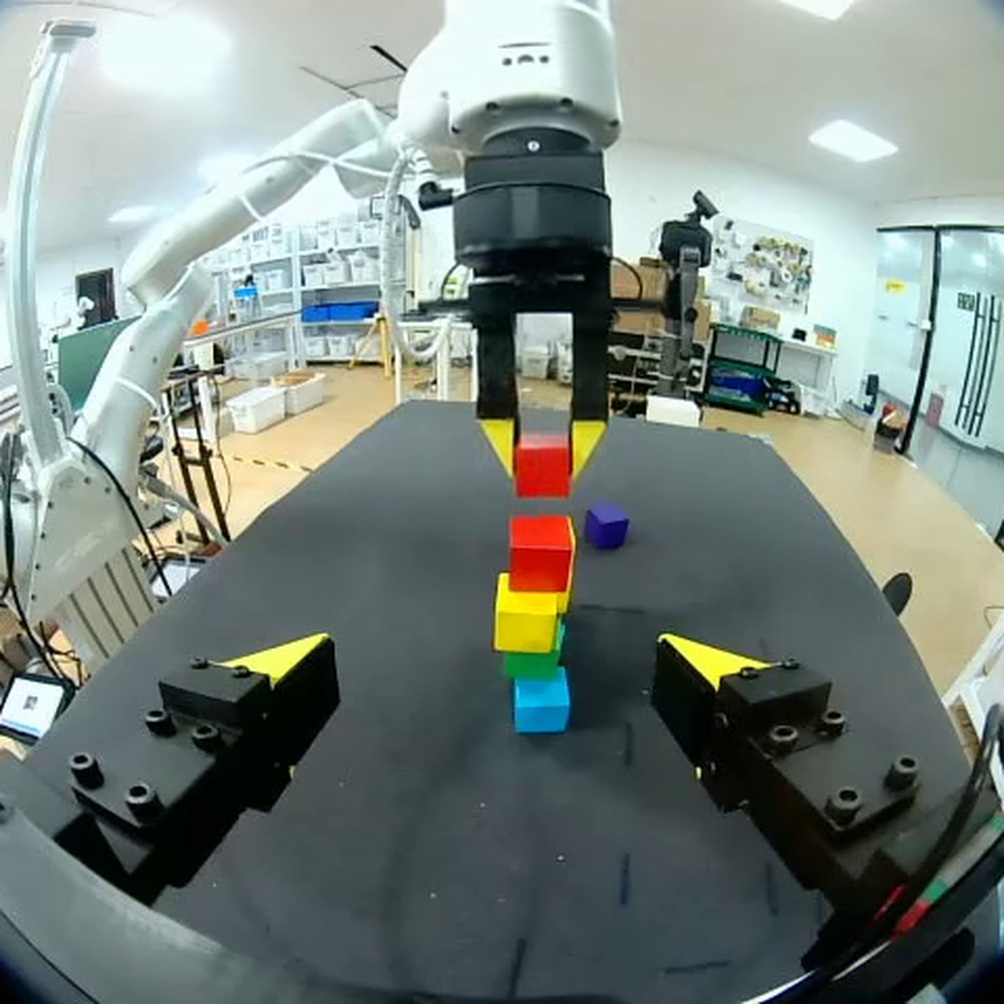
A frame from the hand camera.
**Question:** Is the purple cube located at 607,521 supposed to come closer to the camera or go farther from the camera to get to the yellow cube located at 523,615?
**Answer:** closer

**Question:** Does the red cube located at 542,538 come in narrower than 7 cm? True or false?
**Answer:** True.

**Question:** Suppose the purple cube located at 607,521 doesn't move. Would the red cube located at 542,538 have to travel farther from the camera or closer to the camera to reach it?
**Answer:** farther

